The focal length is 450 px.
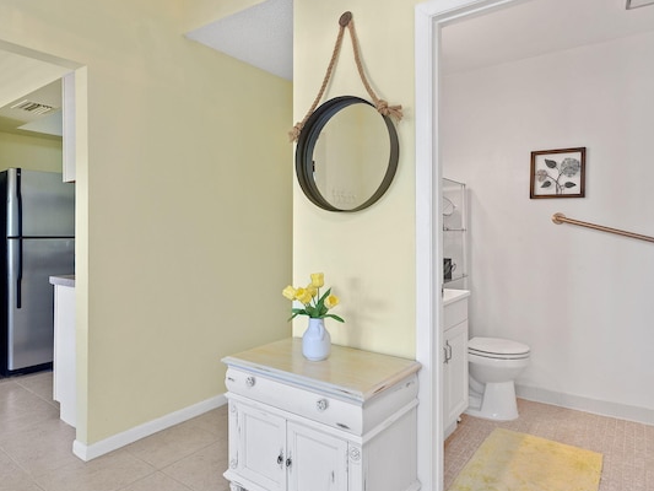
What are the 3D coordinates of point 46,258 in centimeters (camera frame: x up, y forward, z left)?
(-11, 387, 241)

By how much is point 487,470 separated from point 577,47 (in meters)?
2.66

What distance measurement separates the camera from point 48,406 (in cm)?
308

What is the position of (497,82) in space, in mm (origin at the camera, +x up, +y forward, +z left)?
(1192, 3251, -1252)

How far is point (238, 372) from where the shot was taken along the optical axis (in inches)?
72.4

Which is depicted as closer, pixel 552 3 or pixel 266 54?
pixel 552 3

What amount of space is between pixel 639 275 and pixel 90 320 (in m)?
3.22

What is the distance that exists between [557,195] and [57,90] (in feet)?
11.4

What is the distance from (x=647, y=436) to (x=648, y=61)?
2.23m

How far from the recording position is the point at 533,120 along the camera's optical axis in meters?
3.11

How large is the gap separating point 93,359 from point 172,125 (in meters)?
1.42

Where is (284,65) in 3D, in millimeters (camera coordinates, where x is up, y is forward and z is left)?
(1311, 3249, 311)

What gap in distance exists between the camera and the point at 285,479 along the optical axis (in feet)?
5.59

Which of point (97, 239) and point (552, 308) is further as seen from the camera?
point (552, 308)

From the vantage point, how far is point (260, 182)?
331 cm

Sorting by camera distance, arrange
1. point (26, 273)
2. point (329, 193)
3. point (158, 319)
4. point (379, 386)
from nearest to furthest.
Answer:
point (379, 386) → point (329, 193) → point (158, 319) → point (26, 273)

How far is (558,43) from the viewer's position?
2.89 metres

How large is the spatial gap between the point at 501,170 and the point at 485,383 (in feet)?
4.95

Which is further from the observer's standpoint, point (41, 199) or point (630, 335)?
point (41, 199)

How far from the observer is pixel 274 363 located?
5.77 ft

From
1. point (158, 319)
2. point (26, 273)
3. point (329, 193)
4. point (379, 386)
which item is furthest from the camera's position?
point (26, 273)

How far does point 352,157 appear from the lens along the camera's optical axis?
2.01 meters

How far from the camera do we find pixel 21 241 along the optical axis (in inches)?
146
